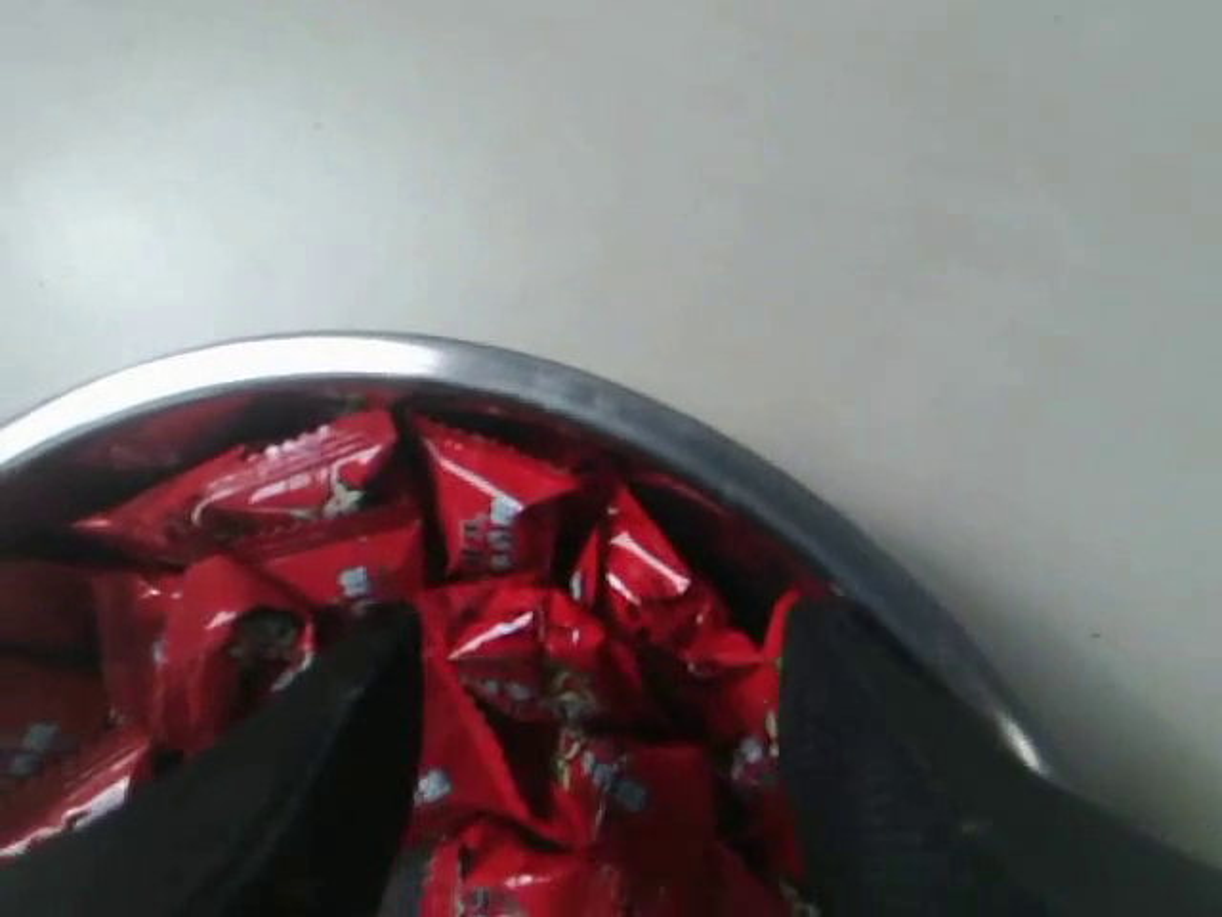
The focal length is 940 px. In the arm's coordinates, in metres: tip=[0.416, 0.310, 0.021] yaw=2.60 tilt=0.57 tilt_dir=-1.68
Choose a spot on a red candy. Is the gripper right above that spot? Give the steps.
Red candy: pixel (316, 476)
Going straight down, the gripper lands at: (624, 661)
Gap right in the image: about -0.048 m
Gap up in the image: about 0.026 m
Image right, in the arm's axes = (cos(yaw), sin(yaw)) = (cos(2.60), sin(2.60)) = (-0.857, 0.516)
Image up, in the arm's axes = (-sin(yaw), cos(yaw)) = (-0.516, -0.857)
Move = gap right * image right + gap up * image up = -0.048 * (-0.857, 0.516) + 0.026 * (-0.516, -0.857) = (0.028, -0.047) m
Target = tip + move = (0.416, 0.310) + (0.028, -0.047) = (0.444, 0.263) m
Distance to move = sqrt(0.028^2 + (-0.047)^2) = 0.055 m
Lined up (within 0.02 m)? 0.055 >= 0.02, so no
